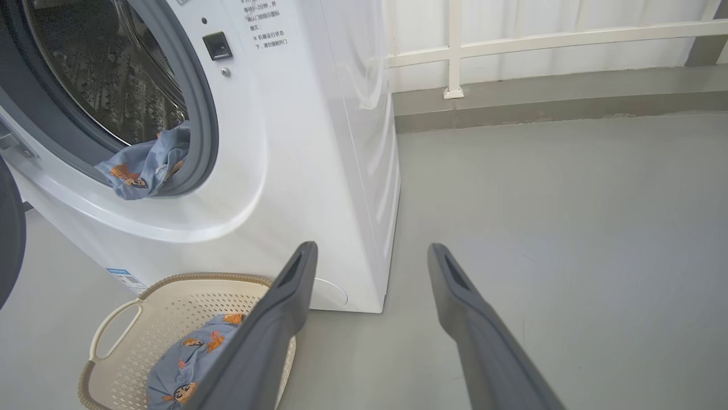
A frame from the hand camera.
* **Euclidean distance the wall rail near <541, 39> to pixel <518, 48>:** 7.0 cm
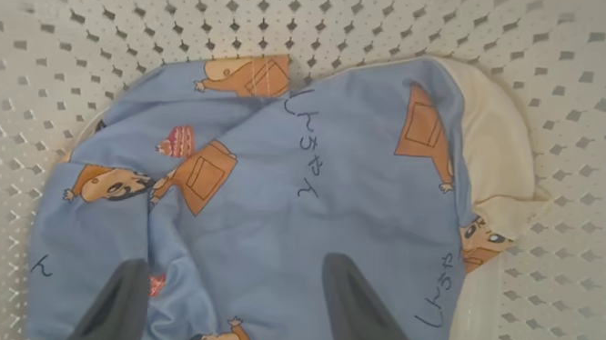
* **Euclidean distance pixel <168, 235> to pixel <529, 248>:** 18.1 cm
